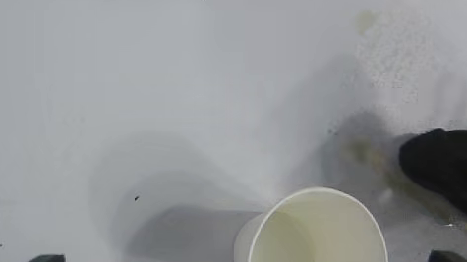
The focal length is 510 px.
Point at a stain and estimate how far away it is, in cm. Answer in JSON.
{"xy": [366, 18], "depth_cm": 34.1}
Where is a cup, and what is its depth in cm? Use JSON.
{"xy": [311, 261], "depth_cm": 31.4}
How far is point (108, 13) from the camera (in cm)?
30.1
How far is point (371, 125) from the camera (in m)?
0.33
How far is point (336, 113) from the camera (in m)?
0.33
